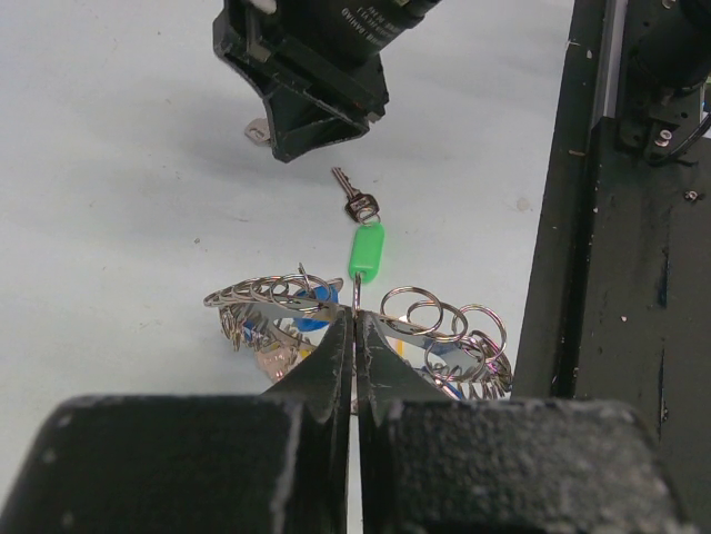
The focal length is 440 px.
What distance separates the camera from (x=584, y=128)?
1.279 ft

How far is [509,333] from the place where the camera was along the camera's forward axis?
1.017ft

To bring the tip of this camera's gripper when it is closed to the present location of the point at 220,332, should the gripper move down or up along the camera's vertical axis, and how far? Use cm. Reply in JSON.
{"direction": "down", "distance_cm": 2.4}

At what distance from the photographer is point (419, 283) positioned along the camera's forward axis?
31.8 cm

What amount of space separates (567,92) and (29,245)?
463 millimetres

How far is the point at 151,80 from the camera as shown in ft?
1.205

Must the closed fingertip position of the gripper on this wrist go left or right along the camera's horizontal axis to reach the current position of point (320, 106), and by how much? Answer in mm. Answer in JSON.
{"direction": "left", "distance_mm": 21}

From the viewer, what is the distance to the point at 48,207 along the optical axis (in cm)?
31.8

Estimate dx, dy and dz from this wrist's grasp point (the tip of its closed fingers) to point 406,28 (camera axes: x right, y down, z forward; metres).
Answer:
(0.025, -0.137, 0.062)

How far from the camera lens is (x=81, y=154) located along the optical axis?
13.23 inches

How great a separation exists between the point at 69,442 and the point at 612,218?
0.390m

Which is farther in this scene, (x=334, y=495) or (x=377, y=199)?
(x=377, y=199)

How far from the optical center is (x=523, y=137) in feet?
1.227

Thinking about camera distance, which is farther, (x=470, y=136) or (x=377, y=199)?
(x=470, y=136)

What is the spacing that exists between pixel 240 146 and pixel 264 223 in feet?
0.240

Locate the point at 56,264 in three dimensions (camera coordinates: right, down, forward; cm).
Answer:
(-21.3, -0.4, 30.2)

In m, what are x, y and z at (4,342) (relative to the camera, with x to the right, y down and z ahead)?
(-0.231, 0.047, 0.280)

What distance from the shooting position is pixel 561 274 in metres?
0.331

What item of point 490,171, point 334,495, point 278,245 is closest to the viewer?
point 334,495

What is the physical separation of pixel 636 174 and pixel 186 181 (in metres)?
0.368

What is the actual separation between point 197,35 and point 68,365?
0.979ft

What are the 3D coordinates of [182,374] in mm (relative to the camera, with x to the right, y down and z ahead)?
(-115, 68, 281)

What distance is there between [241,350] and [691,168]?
0.397m

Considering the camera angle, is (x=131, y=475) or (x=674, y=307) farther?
(x=674, y=307)

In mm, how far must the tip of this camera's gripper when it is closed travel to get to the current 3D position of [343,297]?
161

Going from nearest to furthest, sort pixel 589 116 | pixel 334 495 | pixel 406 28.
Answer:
pixel 334 495, pixel 406 28, pixel 589 116

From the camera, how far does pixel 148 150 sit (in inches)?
13.46
